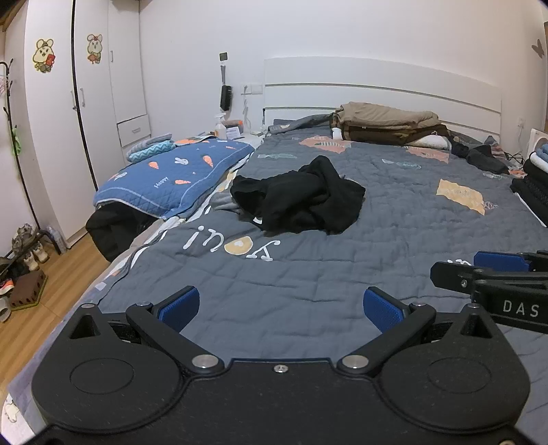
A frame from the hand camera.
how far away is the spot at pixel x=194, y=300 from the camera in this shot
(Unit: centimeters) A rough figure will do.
13 centimeters

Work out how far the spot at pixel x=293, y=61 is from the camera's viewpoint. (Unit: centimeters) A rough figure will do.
145 centimeters

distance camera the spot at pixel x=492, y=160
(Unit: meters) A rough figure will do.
1.00 meters

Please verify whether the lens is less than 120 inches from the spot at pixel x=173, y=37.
yes

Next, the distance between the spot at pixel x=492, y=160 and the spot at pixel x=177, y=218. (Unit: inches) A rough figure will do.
59 inches

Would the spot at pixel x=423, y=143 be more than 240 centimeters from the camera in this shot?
no

